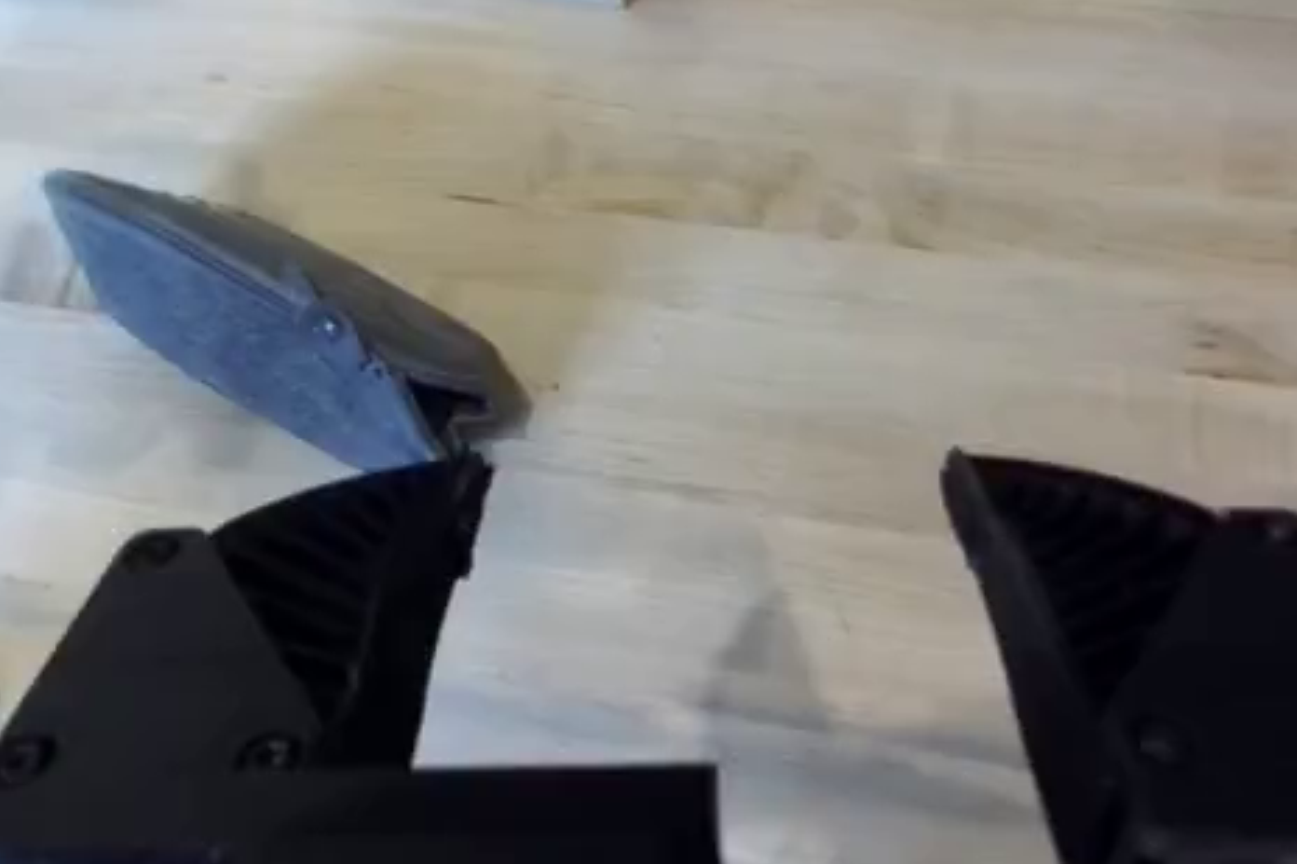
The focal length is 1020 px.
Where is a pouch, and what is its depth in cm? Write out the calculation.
Pixel: (258, 322)
Edge pixels: (44, 194), (485, 438)
Size in the image = √((485 - 44)² + (438 - 194)²) = 504 px
Actual size ≈ 22.4 cm
Depth = focal length × actual size / size in the image = 1020 × 22.4 / 504 = 45.3 cm
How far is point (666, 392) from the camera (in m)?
0.487
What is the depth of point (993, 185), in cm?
49.7
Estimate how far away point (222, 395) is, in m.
0.518
